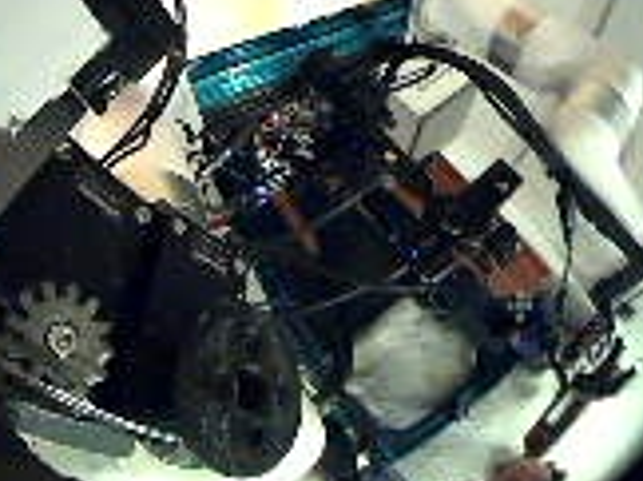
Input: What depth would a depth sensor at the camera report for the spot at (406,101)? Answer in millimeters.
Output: 1076 mm
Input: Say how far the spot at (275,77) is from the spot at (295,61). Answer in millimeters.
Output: 31 mm
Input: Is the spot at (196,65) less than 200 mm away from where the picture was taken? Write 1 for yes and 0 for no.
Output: 0
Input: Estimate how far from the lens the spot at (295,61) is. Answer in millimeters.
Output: 306 mm
